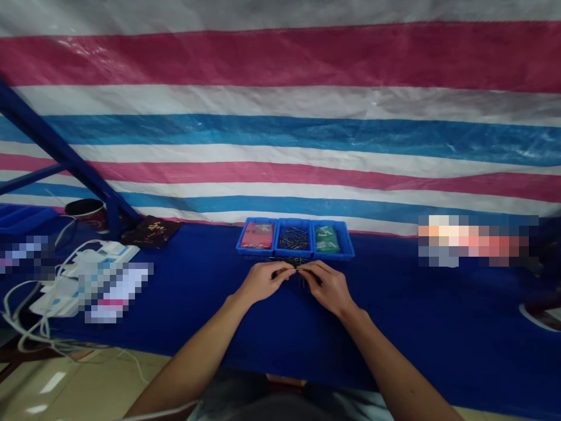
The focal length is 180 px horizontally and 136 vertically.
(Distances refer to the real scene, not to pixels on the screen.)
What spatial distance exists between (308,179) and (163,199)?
1.393ft

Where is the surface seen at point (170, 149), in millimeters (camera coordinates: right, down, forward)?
(-259, -187, 409)

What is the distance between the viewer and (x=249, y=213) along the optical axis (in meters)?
0.561

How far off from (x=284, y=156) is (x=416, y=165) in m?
0.269

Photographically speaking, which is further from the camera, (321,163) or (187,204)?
(187,204)

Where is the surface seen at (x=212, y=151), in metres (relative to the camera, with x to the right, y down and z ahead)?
(-0.162, -0.183, 0.420)

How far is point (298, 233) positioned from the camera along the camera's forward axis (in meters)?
0.554

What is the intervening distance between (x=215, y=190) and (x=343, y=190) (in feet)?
1.137

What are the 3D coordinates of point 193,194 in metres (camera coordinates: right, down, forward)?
(-0.244, -0.058, 0.496)

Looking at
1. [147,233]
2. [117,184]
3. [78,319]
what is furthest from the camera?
[147,233]

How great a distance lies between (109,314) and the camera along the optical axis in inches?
13.91

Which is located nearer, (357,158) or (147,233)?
(357,158)

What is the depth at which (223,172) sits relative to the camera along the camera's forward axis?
465 millimetres

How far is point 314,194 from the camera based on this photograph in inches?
20.37

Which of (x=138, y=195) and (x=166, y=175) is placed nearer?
(x=166, y=175)

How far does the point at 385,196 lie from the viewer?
1.642ft

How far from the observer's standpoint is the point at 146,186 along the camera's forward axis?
1.566 feet

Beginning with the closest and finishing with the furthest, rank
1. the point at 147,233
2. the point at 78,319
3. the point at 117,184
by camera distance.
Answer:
the point at 78,319 → the point at 117,184 → the point at 147,233

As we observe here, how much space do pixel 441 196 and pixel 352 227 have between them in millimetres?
228

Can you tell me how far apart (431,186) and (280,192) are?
1.186ft

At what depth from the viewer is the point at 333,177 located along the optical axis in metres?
0.462

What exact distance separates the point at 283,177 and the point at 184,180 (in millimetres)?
264

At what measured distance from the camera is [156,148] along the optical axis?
0.403m
